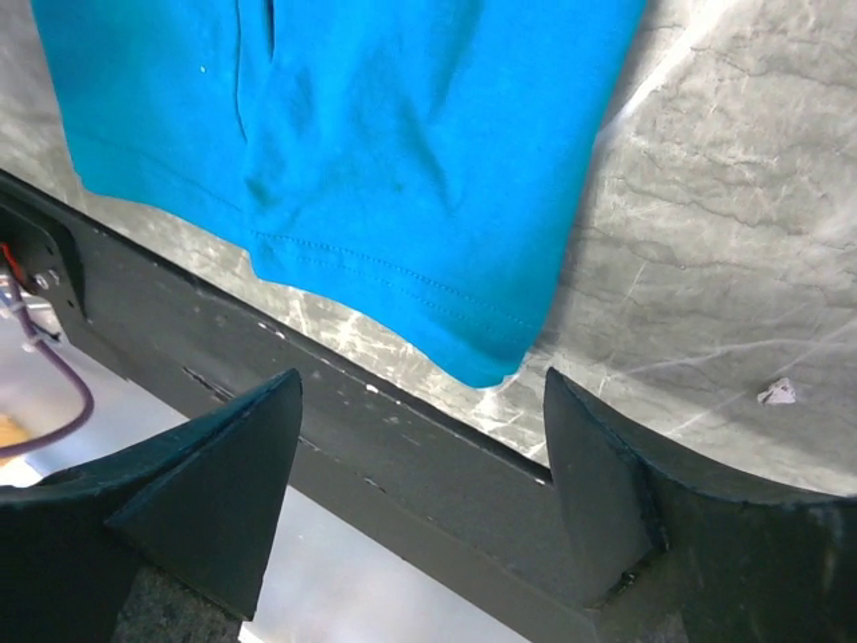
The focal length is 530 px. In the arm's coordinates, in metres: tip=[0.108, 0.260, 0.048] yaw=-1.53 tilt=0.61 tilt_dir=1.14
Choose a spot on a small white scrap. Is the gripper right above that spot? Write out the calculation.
Small white scrap: at (781, 391)
Spot straight below the gripper: (471, 331)
Offset right in the picture ≈ 0.086 m
Offset up in the picture ≈ 0.005 m, after correcting for the viewing angle (in raw pixels, the point is below the landing spot)
Picture right, in the arm's axes = (cos(yaw), sin(yaw)) = (cos(-1.53), sin(-1.53)) = (0.041, -0.999)
Picture up, in the arm's axes = (-sin(yaw), cos(yaw)) = (0.999, 0.041)
Move = offset right × picture right + offset up × picture up = 0.086 × (0.041, -0.999) + 0.005 × (0.999, 0.041) = (0.009, -0.086) m
New position = tip + move = (0.108, 0.260) + (0.009, -0.086) = (0.117, 0.174) m
Distance to move = √(0.009² + (-0.086)²) = 0.086 m
Lined up (within 0.02 m)? 0.086 ≥ 0.02, so no
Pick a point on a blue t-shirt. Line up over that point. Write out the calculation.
Blue t-shirt: at (391, 150)
Spot straight below the gripper: (471, 331)
Offset right in the picture ≈ -0.028 m
Offset up in the picture ≈ 0.053 m
Picture right, in the arm's axes = (cos(yaw), sin(yaw)) = (cos(-1.53), sin(-1.53)) = (0.041, -0.999)
Picture up, in the arm's axes = (-sin(yaw), cos(yaw)) = (0.999, 0.041)
Move = offset right × picture right + offset up × picture up = -0.028 × (0.041, -0.999) + 0.053 × (0.999, 0.041) = (0.052, 0.030) m
New position = tip + move = (0.108, 0.260) + (0.052, 0.030) = (0.160, 0.290) m
Distance to move = √(0.052² + 0.030²) = 0.060 m
Lined up before the move (within 0.02 m)? 0.060 ≥ 0.02, so no
